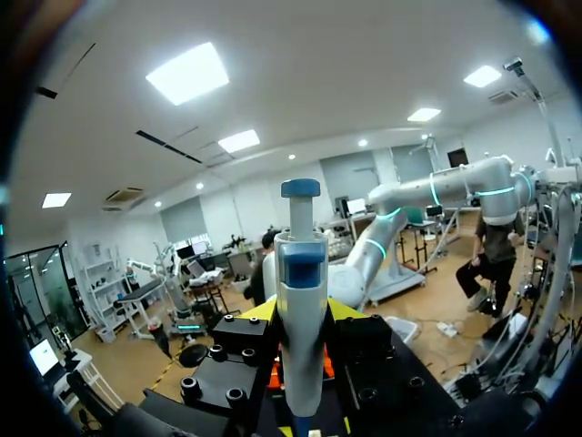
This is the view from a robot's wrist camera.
<question>Figure out whether the spot at pixel (x=426, y=259) or the spot at pixel (x=346, y=226) is nearer the camera.</question>
<answer>the spot at pixel (x=426, y=259)</answer>
<question>Figure out whether the spot at pixel (x=184, y=133) or the spot at pixel (x=188, y=242) is nearer the camera.</question>
<answer>the spot at pixel (x=184, y=133)</answer>
<question>Figure out whether the spot at pixel (x=195, y=346) or the spot at pixel (x=335, y=137) is nearer the camera.</question>
<answer>the spot at pixel (x=195, y=346)</answer>
<question>What's the depth of the spot at pixel (x=243, y=218) in this frame? A rough figure will do.</question>
<answer>17 feet</answer>
<question>Compute the norm of the vector from the spot at pixel (x=346, y=226) to the spot at pixel (x=195, y=346). A rough figure will do.</question>
<answer>15 feet</answer>
<question>Say how far the spot at pixel (x=188, y=242) is from the spot at pixel (x=426, y=259). A rough figure will do.</question>
<answer>19 feet</answer>
